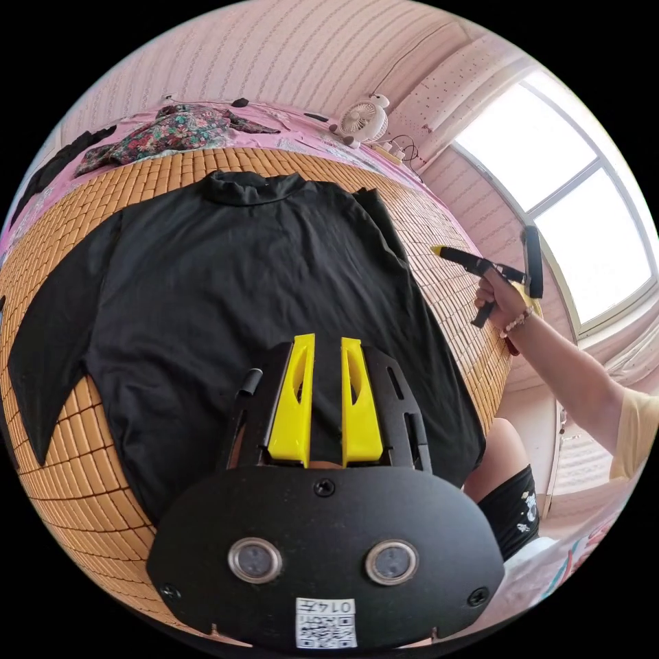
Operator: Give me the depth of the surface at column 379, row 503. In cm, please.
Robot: 4.1 cm
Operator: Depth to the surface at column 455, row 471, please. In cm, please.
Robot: 22.4 cm
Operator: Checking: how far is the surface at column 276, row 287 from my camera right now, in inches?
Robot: 8.2 in
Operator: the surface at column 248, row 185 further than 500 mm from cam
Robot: no
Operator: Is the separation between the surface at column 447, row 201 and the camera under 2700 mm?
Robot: yes
